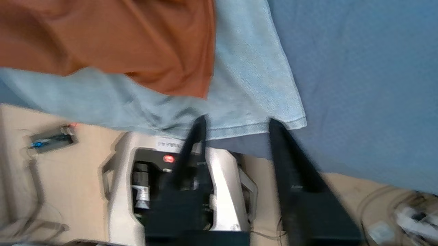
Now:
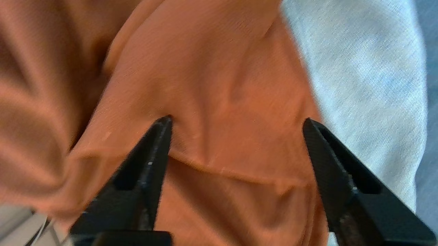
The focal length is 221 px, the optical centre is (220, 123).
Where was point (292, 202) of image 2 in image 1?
[198, 10]
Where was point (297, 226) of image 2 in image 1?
[202, 25]
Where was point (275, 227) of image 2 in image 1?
[190, 30]
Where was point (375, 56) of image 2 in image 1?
out of view
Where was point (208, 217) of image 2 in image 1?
[145, 14]
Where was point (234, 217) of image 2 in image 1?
[163, 23]
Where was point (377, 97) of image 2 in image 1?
out of view
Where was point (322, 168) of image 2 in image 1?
on the gripper
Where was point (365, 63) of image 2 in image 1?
out of view
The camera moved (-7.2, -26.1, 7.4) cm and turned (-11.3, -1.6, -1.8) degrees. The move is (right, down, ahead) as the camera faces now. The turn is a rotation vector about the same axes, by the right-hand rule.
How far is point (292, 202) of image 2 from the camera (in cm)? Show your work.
Same point in image 1: (198, 10)
Lens distortion: small
Without the rotation = (198, 10) rotated by (11.3, 1.6, 1.8) degrees = (206, -52)
Shift in y = -52 − 202 = -254 px
Pixels from centre = -52 − 123 = -175 px
Depth = (focal length × move down − pixels from centre × move ahead) / shift = (221 × (-26.1) − (-175) × 7.4) / (-254) = (-5768.1 − (-1295)) / (-254) = -4473.1 / (-254) = 17.6 cm
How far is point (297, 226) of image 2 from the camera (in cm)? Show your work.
Same point in image 1: (202, 25)
Lens distortion: small
Without the rotation = (202, 25) rotated by (11.3, 1.6, 1.8) degrees = (211, -33)
Shift in y = -33 − 226 = -259 px
Pixels from centre = -33 − 123 = -156 px
Depth = (focal length × move down − pixels from centre × move ahead) / shift = (221 × (-26.1) − (-156) × 7.4) / (-259) = (-5768.1 − (-1154.4)) / (-259) = -4613.7 / (-259) = 17.8 cm
